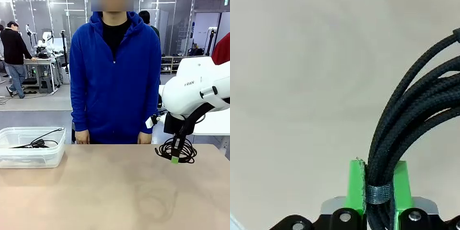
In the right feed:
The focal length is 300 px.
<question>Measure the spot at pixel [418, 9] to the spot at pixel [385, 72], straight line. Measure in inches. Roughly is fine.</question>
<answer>Around 3 in, point to point.</answer>
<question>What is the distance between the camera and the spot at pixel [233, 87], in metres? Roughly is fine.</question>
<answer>Depth: 0.29 m.</answer>
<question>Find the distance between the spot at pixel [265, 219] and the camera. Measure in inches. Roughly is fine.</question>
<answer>It's about 14 in away.</answer>
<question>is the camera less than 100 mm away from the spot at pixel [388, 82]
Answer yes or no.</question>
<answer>no</answer>
